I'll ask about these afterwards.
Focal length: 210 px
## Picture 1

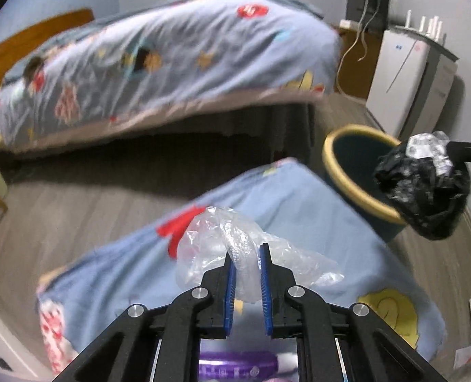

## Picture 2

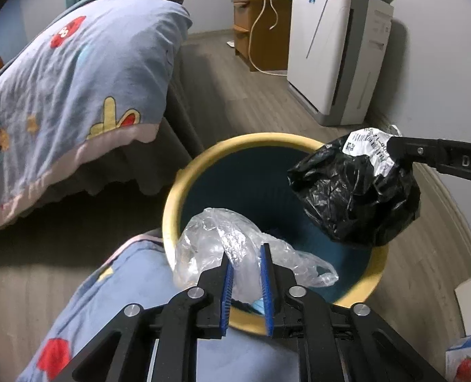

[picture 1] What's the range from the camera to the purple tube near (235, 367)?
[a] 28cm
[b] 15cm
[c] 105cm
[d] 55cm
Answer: b
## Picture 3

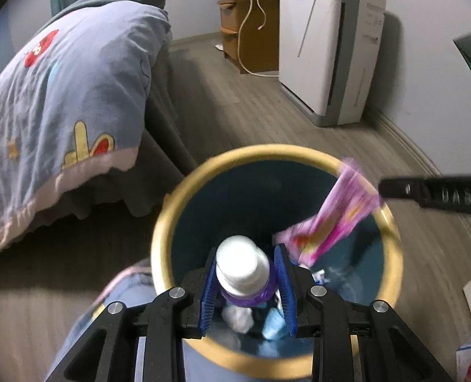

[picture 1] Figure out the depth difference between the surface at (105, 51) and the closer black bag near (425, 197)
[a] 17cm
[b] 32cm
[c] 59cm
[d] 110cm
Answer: b
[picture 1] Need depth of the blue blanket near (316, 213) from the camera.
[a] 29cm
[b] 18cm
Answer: a
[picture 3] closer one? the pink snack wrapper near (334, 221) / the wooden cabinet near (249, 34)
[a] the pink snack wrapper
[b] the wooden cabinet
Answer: a
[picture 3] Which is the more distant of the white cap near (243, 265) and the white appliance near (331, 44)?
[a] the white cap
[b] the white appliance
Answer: b
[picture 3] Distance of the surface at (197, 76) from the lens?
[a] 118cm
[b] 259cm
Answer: a
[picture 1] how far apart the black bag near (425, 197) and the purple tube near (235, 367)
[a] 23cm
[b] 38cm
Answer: a
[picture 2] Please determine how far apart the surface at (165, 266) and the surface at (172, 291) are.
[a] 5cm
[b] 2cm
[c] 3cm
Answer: c
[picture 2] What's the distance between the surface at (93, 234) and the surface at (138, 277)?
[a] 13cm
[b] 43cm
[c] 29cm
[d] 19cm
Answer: b
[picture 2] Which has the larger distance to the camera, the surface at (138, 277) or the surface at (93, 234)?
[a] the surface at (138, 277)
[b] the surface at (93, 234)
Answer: b
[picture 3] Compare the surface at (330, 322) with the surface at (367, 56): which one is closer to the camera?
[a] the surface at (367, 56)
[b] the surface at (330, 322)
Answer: b
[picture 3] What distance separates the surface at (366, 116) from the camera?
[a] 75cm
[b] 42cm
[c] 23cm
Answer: a
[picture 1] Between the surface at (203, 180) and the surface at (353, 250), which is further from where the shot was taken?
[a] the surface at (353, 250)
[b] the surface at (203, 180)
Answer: b
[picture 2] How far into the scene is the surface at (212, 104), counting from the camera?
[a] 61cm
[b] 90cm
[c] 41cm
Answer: b
